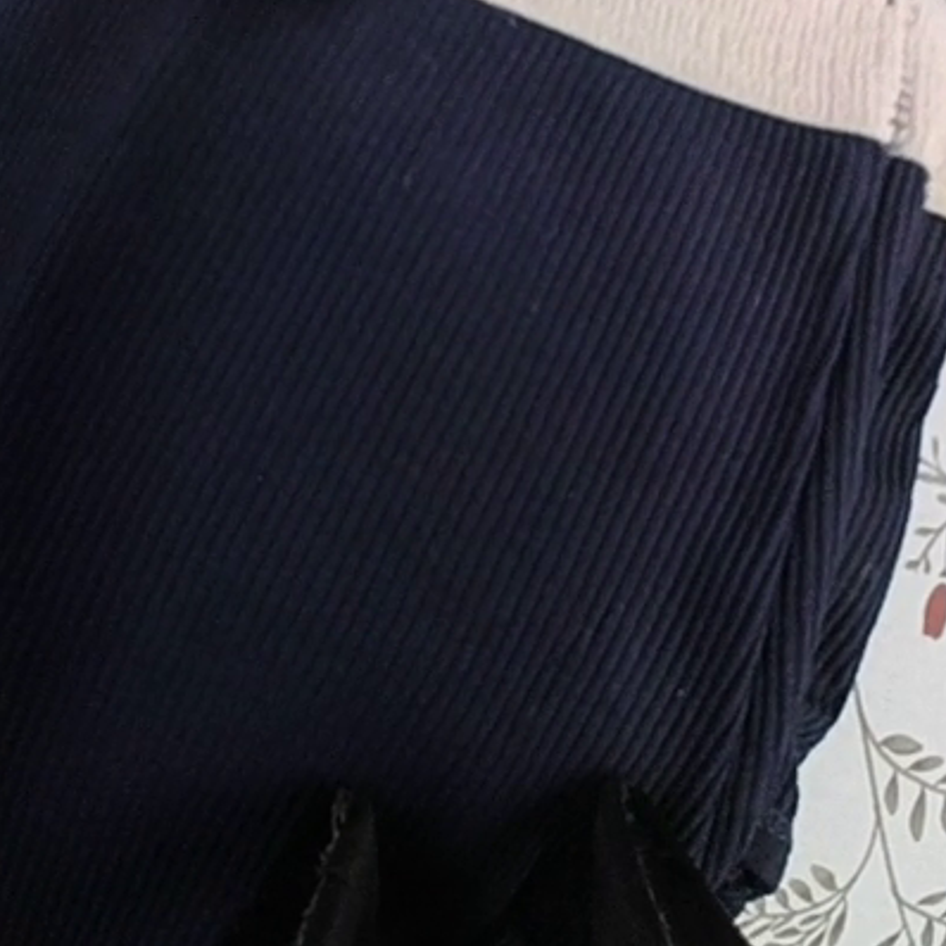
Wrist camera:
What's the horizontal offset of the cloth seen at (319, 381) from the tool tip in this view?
Just about 0.8 inches to the left.

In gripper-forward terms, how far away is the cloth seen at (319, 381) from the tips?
Still 0.9 inches.

